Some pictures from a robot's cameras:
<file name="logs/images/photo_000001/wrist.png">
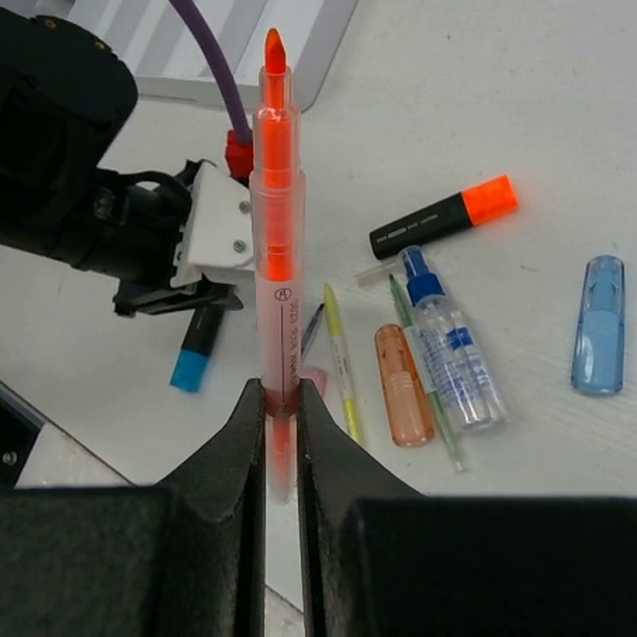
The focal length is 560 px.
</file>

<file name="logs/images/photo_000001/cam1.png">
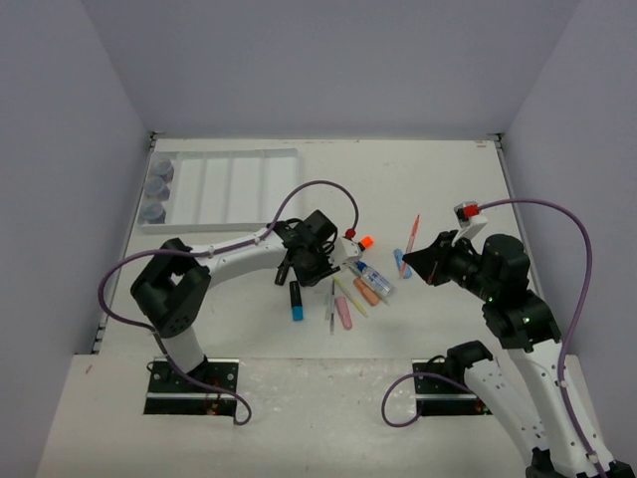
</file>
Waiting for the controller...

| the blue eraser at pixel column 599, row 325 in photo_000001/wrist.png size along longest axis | 86 mm. |
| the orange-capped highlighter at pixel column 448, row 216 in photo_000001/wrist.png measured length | 104 mm. |
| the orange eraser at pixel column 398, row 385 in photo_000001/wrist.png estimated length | 84 mm. |
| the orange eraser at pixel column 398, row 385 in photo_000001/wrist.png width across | 25 mm. |
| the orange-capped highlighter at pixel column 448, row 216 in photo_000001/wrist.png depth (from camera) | 386 mm. |
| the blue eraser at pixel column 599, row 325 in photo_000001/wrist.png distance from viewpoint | 324 mm. |
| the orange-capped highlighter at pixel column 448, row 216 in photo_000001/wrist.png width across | 26 mm. |
